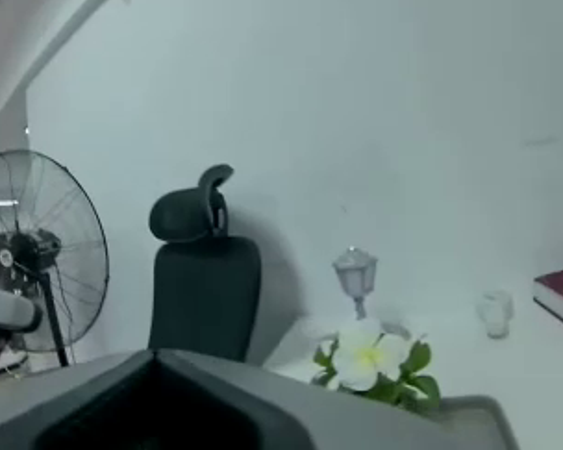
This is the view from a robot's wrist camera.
Tell me which of the point at (x=350, y=275) and the point at (x=400, y=99) is more distant from the lens.
A. the point at (x=400, y=99)
B. the point at (x=350, y=275)
-> A
What distance separates the point at (x=186, y=202) from the camera?
A. 41.2 cm
B. 64.5 cm
-> B
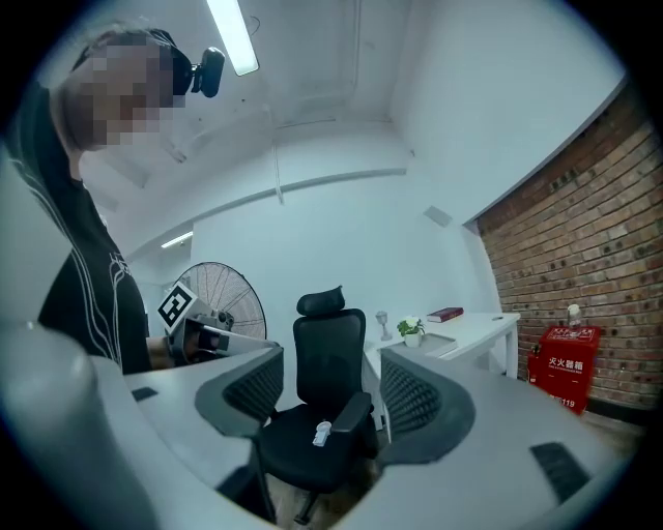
Tell me which of the point at (x=434, y=209) and the point at (x=338, y=153) is more distant from the lens.
A. the point at (x=434, y=209)
B. the point at (x=338, y=153)
-> B
What distance separates the point at (x=354, y=280) from the camera?
A. 68.7 cm
B. 112.8 cm
-> B
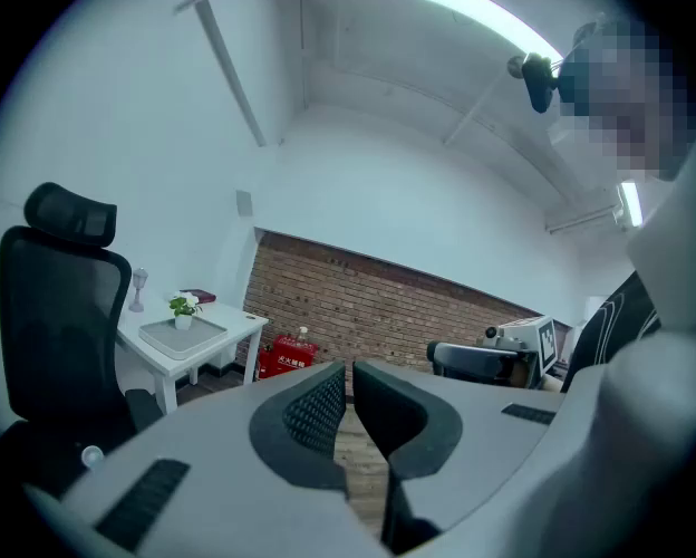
Tell me which of the point at (x=480, y=308) and the point at (x=243, y=347) is more distant from the lens.
A. the point at (x=243, y=347)
B. the point at (x=480, y=308)
-> B
What distance separates the point at (x=364, y=170) from the camera?
A. 141.9 cm
B. 228.6 cm
C. 368.1 cm
-> A
